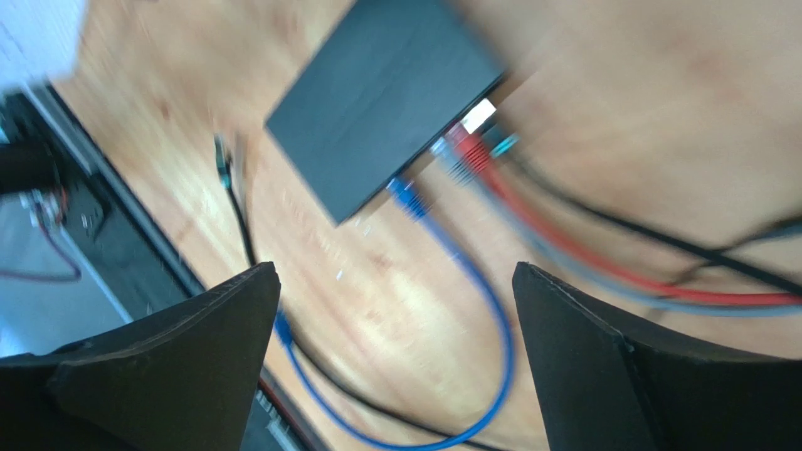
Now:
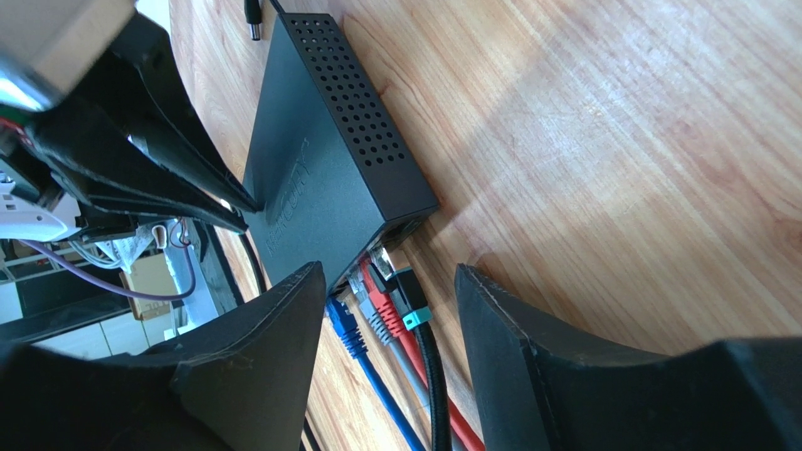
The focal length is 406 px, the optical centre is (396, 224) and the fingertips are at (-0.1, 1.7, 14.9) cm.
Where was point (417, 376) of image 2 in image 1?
[504, 199]
